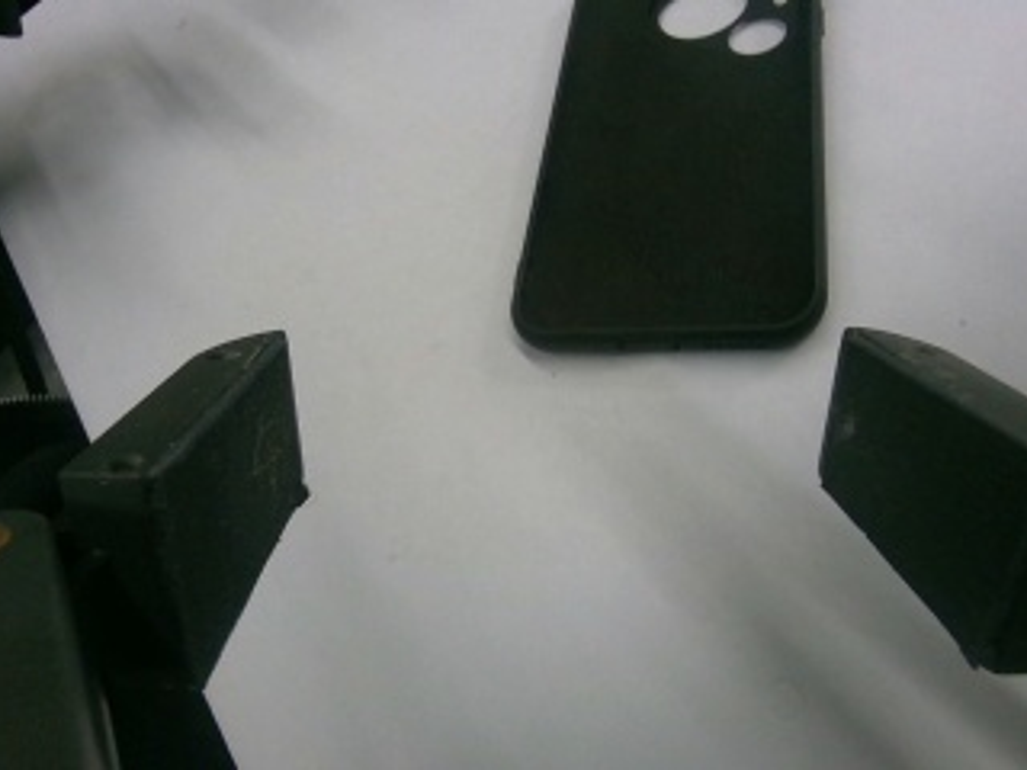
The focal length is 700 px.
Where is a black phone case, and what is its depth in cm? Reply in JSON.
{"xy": [675, 229], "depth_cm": 18.8}
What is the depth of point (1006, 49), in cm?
18.3
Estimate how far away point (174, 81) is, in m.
0.338
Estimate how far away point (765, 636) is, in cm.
13.6
